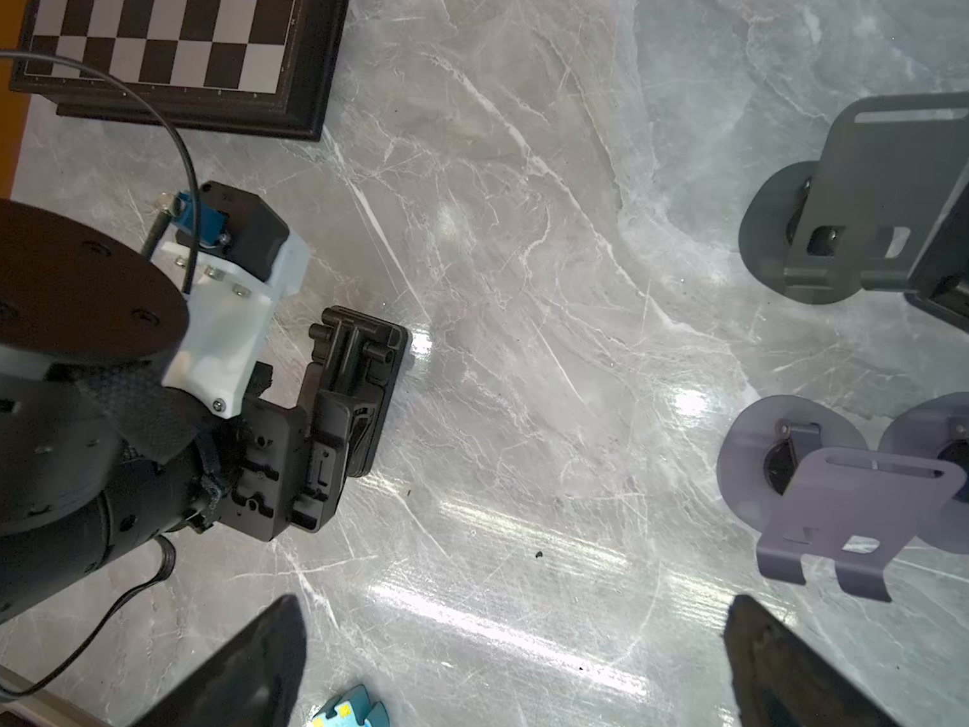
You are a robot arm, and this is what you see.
Vertical direction from the tool axis to the chessboard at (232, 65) in wrist view = Up
side offset from the gripper to the chessboard = Left 229 millimeters
the chessboard z-depth = 342 millimeters
